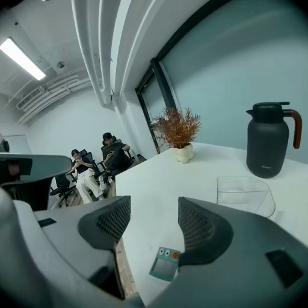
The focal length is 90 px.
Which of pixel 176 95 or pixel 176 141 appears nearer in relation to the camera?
pixel 176 141

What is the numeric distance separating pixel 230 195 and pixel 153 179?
1.009 feet

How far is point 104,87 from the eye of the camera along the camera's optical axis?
145.7cm

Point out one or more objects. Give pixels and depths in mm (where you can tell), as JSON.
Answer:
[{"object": "clear container", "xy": [244, 192]}, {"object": "white table", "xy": [160, 173], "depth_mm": 434}, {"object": "remote control", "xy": [164, 263]}]

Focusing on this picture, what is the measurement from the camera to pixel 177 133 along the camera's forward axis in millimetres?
372

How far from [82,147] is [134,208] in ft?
10.00

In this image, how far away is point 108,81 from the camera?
1.29m

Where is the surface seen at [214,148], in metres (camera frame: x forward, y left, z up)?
(0.472, -0.351, 0.032)

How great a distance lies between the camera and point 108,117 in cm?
250.6

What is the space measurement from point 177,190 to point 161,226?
13.4 centimetres

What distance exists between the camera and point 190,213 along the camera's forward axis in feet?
0.23

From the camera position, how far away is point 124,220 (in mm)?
82

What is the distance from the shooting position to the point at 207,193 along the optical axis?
9.57 inches

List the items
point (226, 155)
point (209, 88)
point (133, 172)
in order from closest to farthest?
1. point (226, 155)
2. point (133, 172)
3. point (209, 88)

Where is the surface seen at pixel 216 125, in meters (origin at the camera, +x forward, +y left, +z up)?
(0.755, -0.599, 0.274)

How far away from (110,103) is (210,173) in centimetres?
309.1

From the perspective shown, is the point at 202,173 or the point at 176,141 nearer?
the point at 202,173

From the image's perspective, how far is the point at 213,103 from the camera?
0.67 meters
